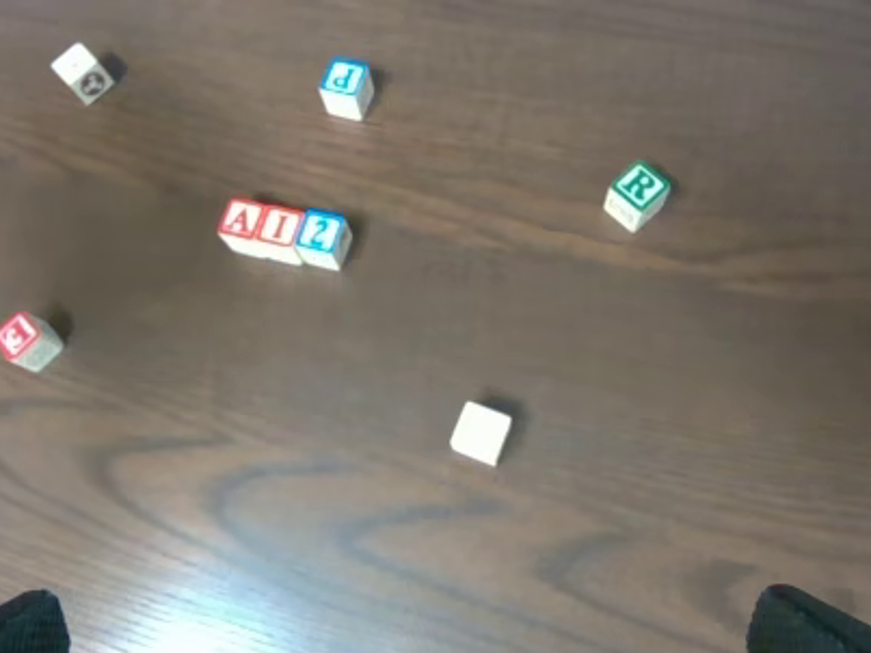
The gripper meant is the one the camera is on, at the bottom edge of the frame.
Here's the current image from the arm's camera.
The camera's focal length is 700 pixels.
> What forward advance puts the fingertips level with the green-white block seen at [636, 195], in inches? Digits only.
16.2
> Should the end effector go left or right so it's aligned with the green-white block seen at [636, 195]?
right
